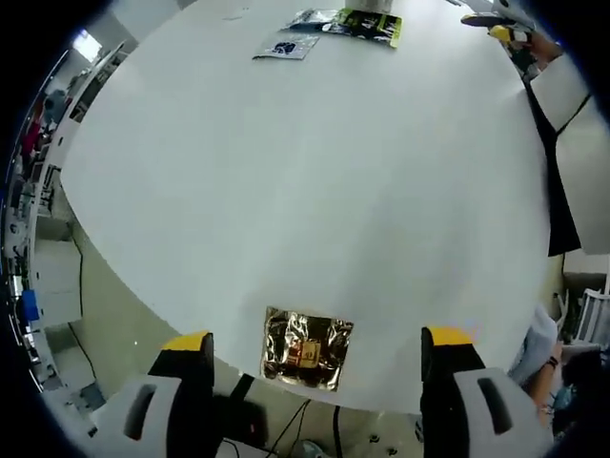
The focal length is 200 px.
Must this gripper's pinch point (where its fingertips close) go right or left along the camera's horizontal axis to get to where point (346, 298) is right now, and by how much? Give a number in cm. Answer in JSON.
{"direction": "right", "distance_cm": 2.5}

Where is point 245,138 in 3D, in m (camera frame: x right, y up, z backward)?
(-0.057, 0.086, -0.146)

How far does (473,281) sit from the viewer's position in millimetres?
131

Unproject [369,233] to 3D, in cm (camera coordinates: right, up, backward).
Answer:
(3.9, 0.6, -13.8)

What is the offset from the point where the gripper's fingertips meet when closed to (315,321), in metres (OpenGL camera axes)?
(0.003, -0.005, -0.011)

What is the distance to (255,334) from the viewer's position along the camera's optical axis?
5.44 inches

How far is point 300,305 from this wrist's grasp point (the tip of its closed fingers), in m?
0.016

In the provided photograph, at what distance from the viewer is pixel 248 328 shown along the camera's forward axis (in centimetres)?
13.9

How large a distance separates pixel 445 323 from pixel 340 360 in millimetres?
91

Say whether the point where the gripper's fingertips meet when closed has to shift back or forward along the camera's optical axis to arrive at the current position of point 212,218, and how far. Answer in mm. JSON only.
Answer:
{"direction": "forward", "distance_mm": 20}

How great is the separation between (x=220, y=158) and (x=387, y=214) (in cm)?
14.1

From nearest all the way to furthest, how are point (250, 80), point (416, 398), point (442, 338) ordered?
point (442, 338)
point (416, 398)
point (250, 80)

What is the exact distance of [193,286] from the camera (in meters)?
0.143

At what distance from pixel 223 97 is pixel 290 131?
0.092 metres

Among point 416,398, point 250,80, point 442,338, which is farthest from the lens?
point 250,80

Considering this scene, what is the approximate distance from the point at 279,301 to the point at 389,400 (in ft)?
0.443

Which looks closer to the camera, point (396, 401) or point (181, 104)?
point (396, 401)

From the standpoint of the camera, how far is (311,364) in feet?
0.439

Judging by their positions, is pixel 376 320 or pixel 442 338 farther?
pixel 376 320

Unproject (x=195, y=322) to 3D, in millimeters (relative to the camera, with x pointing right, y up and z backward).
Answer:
(-101, -69, -141)

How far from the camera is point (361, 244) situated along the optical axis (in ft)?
0.451

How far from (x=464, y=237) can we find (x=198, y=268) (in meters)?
0.219

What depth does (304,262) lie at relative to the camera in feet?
0.456

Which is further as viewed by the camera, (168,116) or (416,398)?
(168,116)

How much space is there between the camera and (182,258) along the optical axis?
0.144 meters

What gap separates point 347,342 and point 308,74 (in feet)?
0.780

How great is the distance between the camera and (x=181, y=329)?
5.59 inches
